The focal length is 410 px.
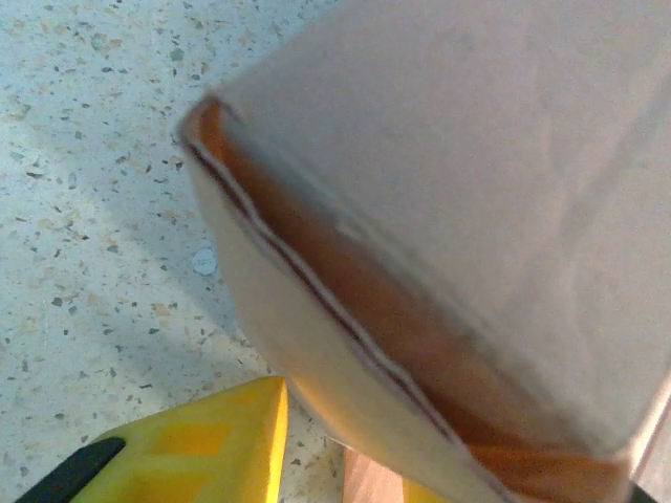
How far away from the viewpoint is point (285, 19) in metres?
0.151

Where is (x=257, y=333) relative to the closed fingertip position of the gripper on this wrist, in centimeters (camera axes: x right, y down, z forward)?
(-2.4, -1.1, 2.3)

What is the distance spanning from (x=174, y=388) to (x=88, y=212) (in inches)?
2.23

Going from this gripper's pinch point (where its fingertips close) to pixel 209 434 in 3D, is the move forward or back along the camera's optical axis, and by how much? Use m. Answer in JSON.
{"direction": "back", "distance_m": 0.022}

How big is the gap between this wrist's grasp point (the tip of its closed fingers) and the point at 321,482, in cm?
4.4

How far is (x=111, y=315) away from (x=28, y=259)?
1.06 inches

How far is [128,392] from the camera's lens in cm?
11.1

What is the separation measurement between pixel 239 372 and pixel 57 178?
0.254 ft

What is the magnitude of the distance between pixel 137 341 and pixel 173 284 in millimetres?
18

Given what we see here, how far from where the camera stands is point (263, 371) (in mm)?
122

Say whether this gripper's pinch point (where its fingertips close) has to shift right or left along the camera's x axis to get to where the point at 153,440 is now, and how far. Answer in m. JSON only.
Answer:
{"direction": "left", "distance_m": 0.030}

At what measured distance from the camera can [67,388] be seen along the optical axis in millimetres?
107

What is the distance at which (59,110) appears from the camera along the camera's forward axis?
12.2 centimetres

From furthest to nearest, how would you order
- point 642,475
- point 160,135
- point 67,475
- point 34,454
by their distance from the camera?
1. point 642,475
2. point 160,135
3. point 34,454
4. point 67,475

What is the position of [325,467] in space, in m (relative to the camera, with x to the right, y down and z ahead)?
(-0.003, 0.065, 0.121)

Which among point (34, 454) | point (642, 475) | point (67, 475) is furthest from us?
point (642, 475)

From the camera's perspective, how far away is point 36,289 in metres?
0.110

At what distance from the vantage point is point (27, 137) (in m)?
0.118

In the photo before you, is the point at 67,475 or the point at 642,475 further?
the point at 642,475

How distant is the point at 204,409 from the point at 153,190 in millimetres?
76

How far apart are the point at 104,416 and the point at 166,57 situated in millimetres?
112

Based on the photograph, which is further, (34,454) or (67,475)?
(34,454)

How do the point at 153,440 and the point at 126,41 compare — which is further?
the point at 126,41

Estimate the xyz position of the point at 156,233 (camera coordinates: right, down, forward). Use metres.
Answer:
(-0.054, -0.005, 0.122)

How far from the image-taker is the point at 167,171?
0.127 meters

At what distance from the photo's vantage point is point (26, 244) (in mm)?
112

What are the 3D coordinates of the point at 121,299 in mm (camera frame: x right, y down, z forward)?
(-61, 14, 115)
